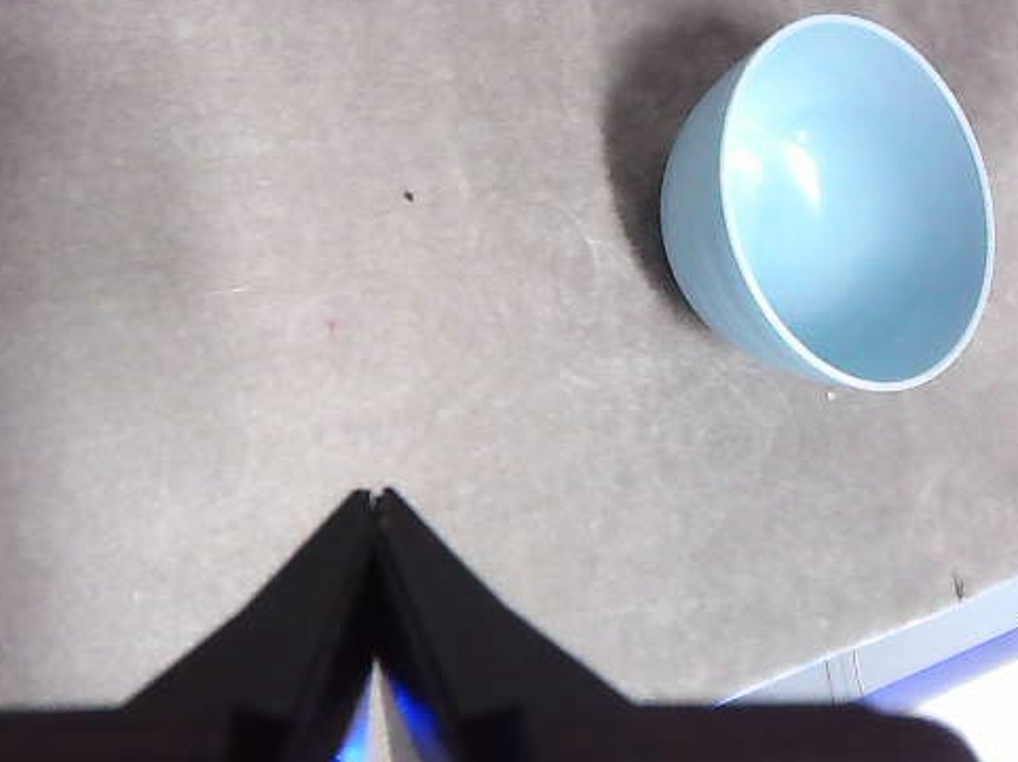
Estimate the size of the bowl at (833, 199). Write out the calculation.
Physical span ≈ 11.4 cm
Edges: (672, 144), (993, 251)
Span in pixels = √((993 − 672)² + (251 − 144)²) = 338 px
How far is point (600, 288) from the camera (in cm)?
33.0
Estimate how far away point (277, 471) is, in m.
0.274
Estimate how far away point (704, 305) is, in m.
0.316
